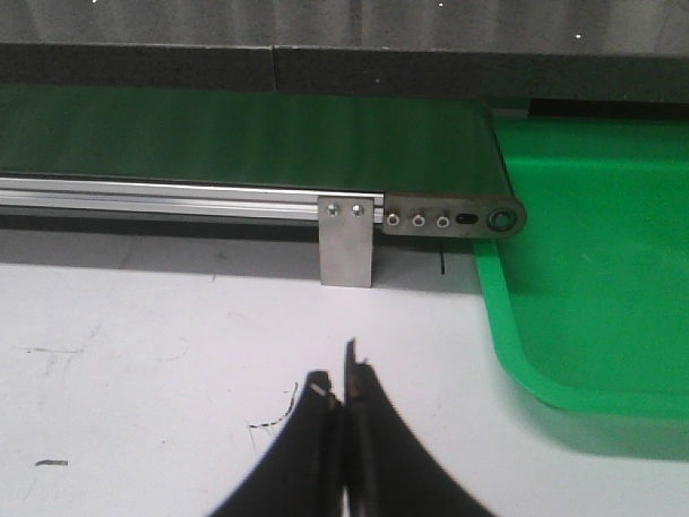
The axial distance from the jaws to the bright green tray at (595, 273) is 9.7 inches.
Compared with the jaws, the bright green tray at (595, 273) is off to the right.
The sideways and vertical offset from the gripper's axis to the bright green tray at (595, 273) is 6.7 inches to the right and 2.7 inches down.
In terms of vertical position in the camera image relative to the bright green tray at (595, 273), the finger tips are further down.
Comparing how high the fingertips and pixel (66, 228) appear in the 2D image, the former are lower.
